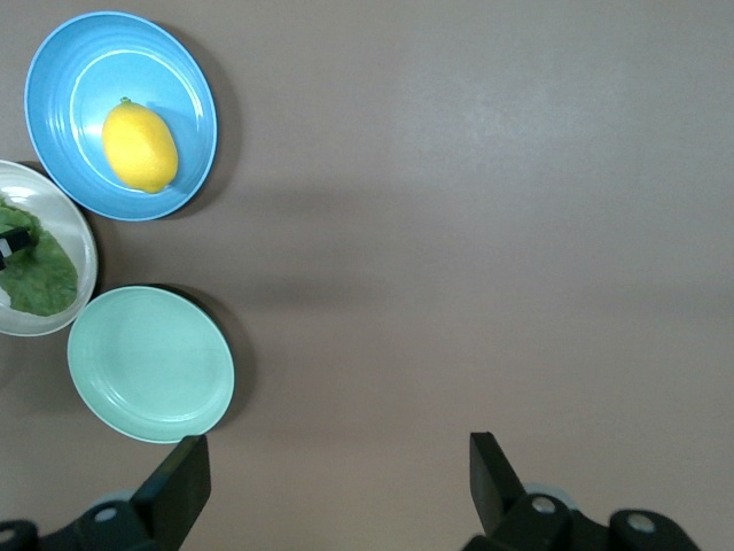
does the blue plate at (x=69, y=69) sit closer to the lens than the mint plate at (x=148, y=363) does
(Y/N)
Answer: Y
So how far away from us is the lemon at (x=139, y=146) in this picture? Report lengths in millimeters.
Answer: 407
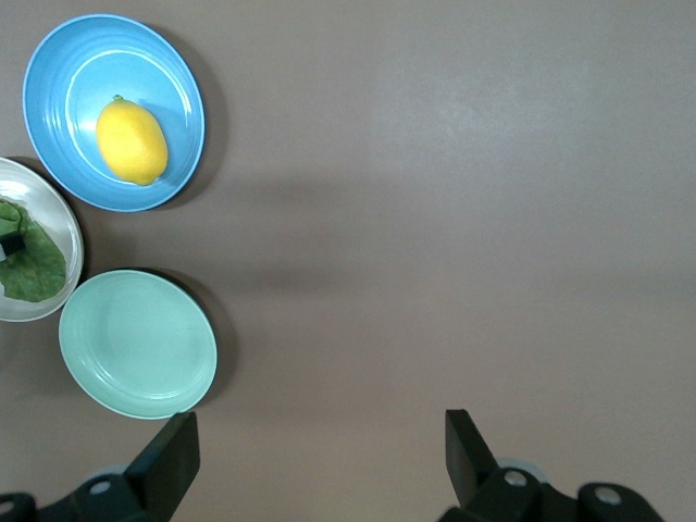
does the point at (x=460, y=100) sit closer to the lens than the mint-green plate at (x=136, y=343) does
(Y/N)
Answer: Y
So how far away from us is the point at (x=534, y=86) in this picture? Report lengths in millimeters.
Answer: 425
